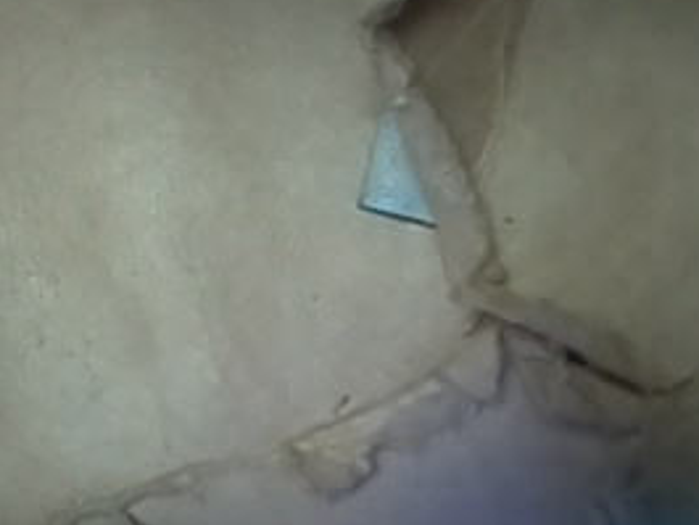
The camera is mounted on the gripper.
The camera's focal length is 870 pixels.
<question>Distance of the surface at (639, 455) relative to the surface at (565, 209)? I need it in mm.</question>
<answer>25 mm</answer>
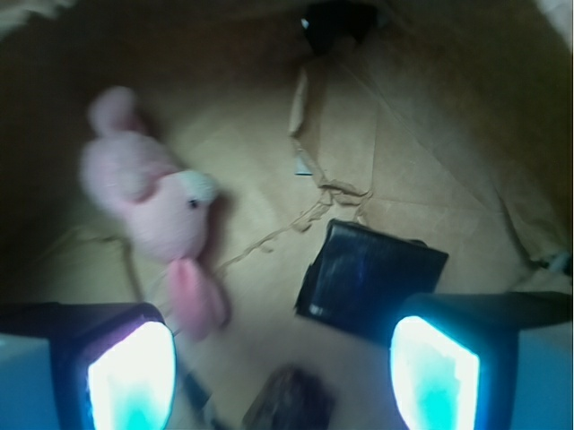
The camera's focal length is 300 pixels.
<question>Distance of the surface at (23, 210) relative to the surface at (209, 169)? I need it in mm.</question>
<answer>96 mm</answer>
